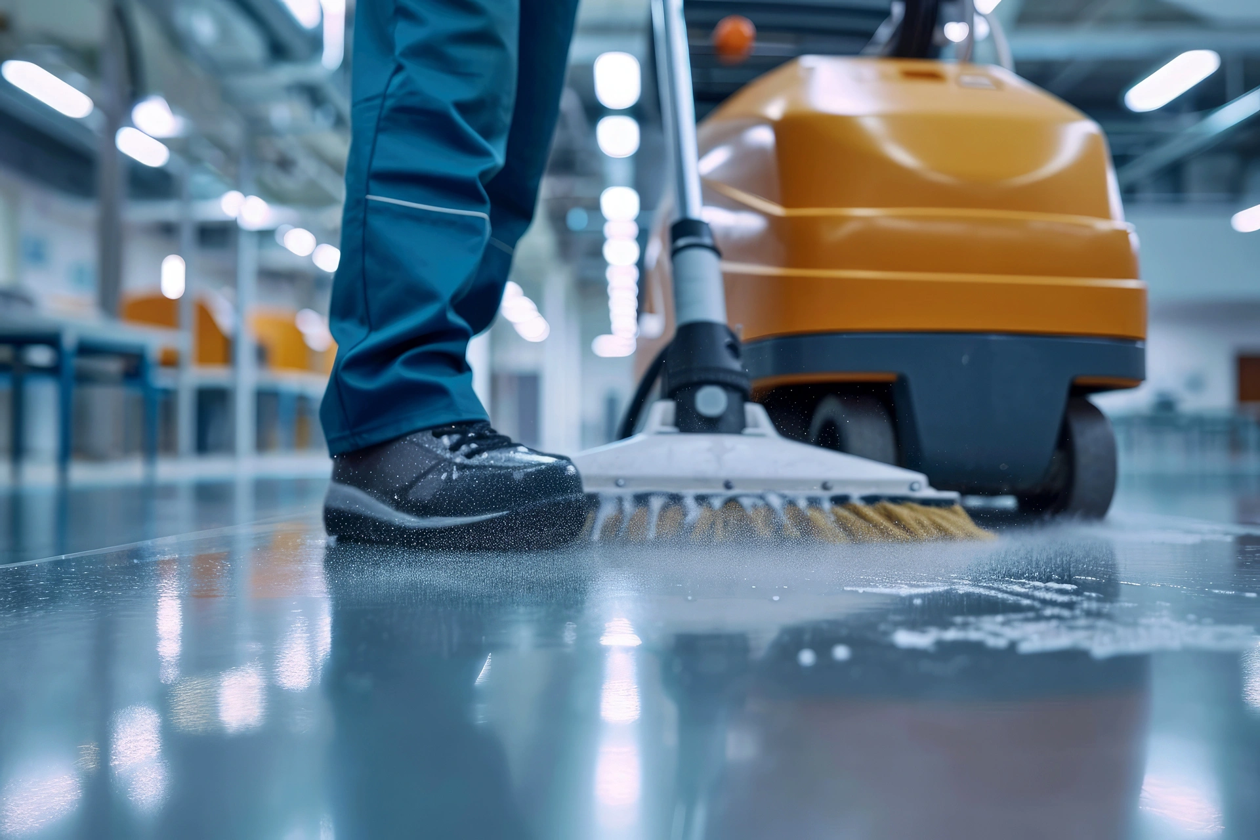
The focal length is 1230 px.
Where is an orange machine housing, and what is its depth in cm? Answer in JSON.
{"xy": [920, 249], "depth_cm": 152.9}
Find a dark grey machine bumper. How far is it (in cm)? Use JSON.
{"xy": [964, 393], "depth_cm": 151.4}
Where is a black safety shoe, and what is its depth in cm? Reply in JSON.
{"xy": [455, 491], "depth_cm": 121.5}
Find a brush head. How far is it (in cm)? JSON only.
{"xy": [755, 490], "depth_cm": 130.8}
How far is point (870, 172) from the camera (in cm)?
153.5
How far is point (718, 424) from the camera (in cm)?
138.8
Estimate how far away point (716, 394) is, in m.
1.39
